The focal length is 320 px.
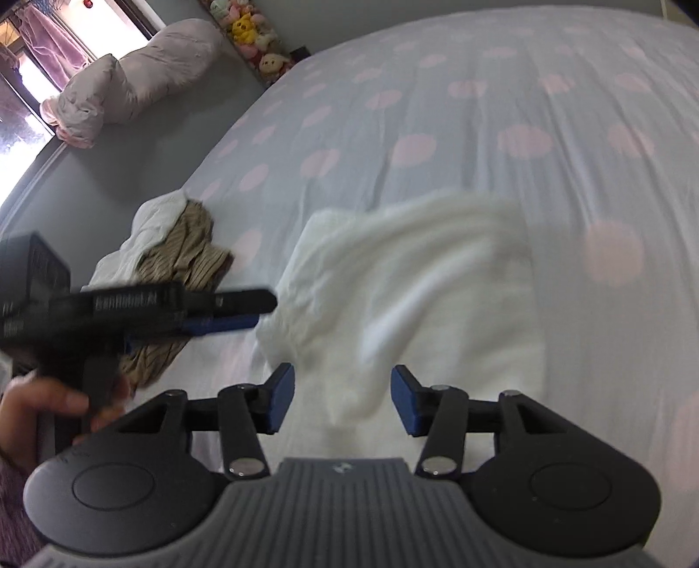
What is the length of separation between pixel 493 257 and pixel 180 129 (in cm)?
174.1

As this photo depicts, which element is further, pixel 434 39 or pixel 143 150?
pixel 143 150

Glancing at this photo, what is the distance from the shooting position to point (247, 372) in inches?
12.42

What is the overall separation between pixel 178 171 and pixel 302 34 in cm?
115.5

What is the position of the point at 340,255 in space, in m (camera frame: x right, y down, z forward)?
(-0.002, -0.024, 0.213)

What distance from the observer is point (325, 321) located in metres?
0.221

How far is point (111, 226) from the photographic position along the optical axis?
3.889 feet

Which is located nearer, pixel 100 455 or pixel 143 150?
pixel 100 455

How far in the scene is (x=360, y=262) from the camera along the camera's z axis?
211mm

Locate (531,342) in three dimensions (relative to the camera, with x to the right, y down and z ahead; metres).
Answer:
(0.117, 0.032, 0.177)

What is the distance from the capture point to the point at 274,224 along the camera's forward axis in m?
0.430

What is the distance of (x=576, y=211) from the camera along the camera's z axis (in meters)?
0.227

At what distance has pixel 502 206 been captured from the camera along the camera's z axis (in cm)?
19.9

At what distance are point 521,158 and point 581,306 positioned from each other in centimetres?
18.3

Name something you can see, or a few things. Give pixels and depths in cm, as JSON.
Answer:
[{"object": "rolled quilt", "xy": [130, 91], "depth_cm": 100.2}]

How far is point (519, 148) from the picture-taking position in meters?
0.299

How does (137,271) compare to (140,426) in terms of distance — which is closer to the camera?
(140,426)

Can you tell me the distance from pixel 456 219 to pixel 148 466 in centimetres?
20.2
